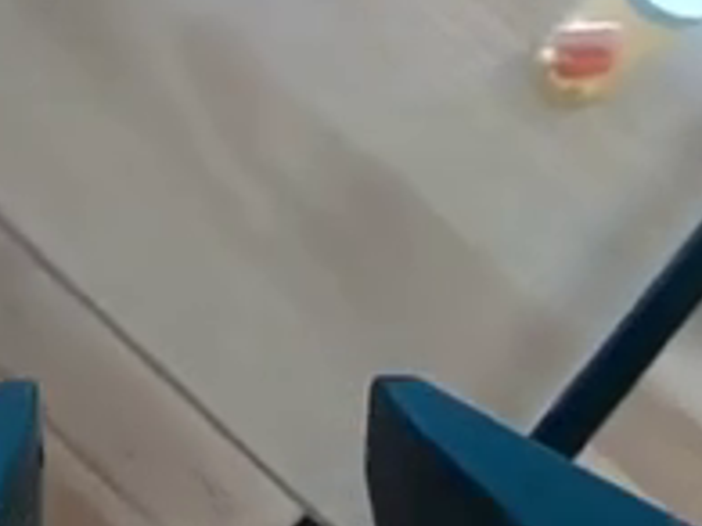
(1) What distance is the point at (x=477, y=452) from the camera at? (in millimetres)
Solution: 90 millimetres
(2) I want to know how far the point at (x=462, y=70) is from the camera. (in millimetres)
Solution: 332 millimetres
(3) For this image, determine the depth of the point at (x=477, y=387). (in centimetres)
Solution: 31.3 centimetres
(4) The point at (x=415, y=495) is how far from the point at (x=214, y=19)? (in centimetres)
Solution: 24.2 centimetres
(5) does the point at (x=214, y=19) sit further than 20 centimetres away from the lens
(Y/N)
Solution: Y
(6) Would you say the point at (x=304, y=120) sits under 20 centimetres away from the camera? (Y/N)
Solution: N
